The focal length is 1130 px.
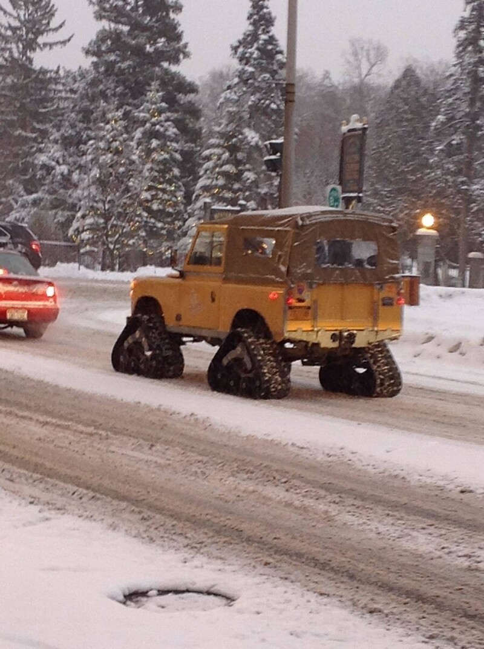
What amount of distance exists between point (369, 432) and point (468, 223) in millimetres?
54704

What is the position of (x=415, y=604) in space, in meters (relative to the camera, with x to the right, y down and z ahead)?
(0.91, 1.46, 5.90)

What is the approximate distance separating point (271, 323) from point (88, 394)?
2.19 meters

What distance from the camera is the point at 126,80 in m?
61.5

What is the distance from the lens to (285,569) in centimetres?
641

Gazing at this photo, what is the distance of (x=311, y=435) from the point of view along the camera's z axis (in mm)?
10367

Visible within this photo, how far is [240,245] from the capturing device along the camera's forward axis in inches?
523

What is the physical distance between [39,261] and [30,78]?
43.1 m

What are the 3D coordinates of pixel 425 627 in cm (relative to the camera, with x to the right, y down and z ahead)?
(90, 149, 555)

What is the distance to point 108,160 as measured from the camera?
170 feet

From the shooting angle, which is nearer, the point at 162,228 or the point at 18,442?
the point at 18,442

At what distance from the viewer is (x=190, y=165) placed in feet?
203

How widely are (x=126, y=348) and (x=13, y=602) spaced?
9059mm

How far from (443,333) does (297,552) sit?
517 inches

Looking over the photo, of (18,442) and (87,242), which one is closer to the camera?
(18,442)

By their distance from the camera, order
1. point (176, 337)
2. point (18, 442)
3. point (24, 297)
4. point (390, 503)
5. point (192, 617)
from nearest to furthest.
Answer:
point (192, 617) < point (390, 503) < point (18, 442) < point (176, 337) < point (24, 297)

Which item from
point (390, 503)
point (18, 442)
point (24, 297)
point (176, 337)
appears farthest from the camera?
point (24, 297)

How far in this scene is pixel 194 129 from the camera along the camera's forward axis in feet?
204

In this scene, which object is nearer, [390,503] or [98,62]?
[390,503]

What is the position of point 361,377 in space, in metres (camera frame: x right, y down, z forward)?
(1.44, 0.64, 13.62)

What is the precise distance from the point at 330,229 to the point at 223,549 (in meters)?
6.60

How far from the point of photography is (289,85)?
2012 cm

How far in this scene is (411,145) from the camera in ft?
234
